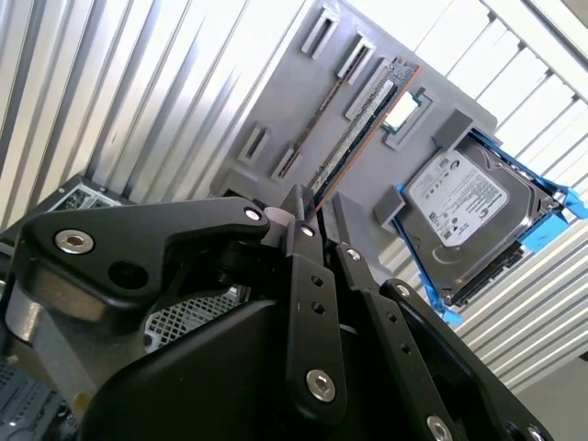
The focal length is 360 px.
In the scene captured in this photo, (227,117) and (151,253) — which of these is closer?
(151,253)

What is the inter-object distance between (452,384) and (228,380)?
0.060 metres

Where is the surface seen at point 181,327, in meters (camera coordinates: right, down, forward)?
(-0.096, 0.092, 0.311)

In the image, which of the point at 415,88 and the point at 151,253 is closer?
the point at 151,253

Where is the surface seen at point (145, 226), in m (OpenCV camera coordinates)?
(-0.032, 0.001, 0.080)

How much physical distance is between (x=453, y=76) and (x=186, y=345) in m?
0.347

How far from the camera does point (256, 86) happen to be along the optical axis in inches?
13.07

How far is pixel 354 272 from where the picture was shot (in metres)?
0.112

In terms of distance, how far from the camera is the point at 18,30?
1.013 ft

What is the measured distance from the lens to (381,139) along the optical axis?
13.85 inches

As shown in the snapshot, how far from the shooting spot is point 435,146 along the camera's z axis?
14.01 inches

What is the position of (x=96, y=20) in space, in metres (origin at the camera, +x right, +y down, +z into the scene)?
(-0.167, -0.169, 0.305)

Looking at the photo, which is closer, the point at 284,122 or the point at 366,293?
the point at 366,293

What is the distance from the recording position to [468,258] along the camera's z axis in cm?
26.1

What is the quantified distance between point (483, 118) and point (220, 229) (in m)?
0.333

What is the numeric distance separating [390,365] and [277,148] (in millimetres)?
300

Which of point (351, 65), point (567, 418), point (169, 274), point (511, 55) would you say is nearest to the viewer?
point (169, 274)

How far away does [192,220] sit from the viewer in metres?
0.090

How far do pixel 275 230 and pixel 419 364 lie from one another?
5.8 centimetres

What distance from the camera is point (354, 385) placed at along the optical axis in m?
0.074

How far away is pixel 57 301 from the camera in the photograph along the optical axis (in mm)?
62

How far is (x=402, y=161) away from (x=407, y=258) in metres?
0.128

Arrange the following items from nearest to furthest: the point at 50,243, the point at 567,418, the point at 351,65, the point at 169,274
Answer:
the point at 50,243 < the point at 169,274 < the point at 351,65 < the point at 567,418
